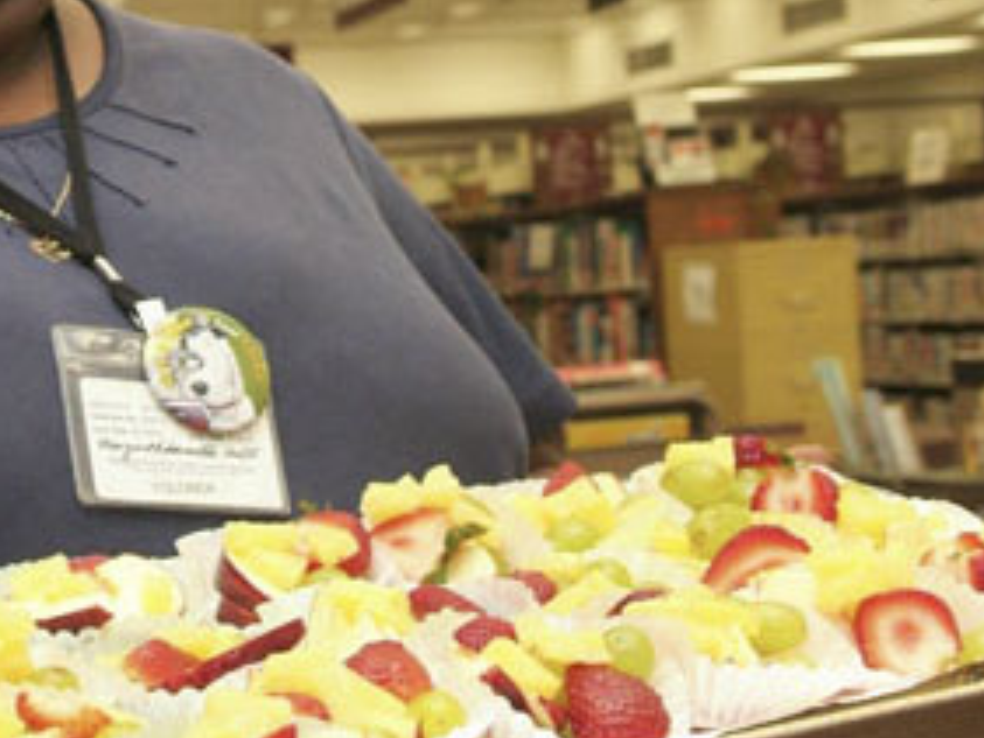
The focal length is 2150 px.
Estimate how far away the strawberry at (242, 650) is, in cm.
103.3
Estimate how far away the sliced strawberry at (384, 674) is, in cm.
103.7
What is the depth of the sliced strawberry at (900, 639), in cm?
113.0
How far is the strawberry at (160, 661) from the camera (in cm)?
102.2
